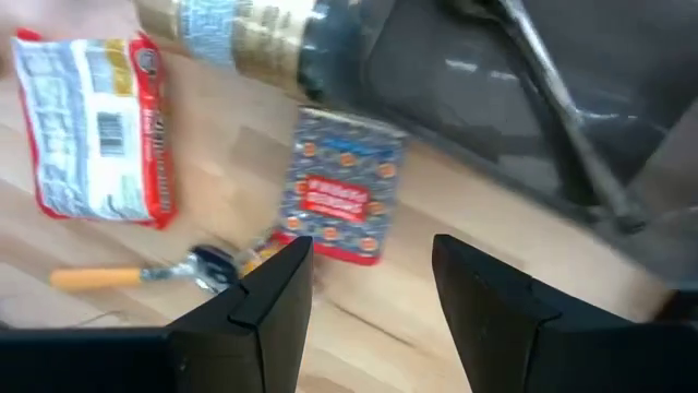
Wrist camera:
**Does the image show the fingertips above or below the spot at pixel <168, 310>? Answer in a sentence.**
The fingertips appear above the spot at pixel <168, 310> in the image.

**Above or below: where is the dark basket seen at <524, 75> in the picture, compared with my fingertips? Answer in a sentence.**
The dark basket seen at <524, 75> appears above the fingertips in the picture.

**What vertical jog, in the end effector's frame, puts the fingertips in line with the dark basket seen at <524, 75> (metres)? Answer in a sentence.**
In the gripper frame, the vertical correction needed to align with the dark basket seen at <524, 75> is 0.047 m up.

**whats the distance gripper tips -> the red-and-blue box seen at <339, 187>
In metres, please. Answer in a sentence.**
Measured from the fingertips, the red-and-blue box seen at <339, 187> is 0.094 m away.

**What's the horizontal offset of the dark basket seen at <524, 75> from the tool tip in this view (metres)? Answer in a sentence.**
The horizontal offset in the image from the tool tip to the dark basket seen at <524, 75> is 0.095 m to the right.

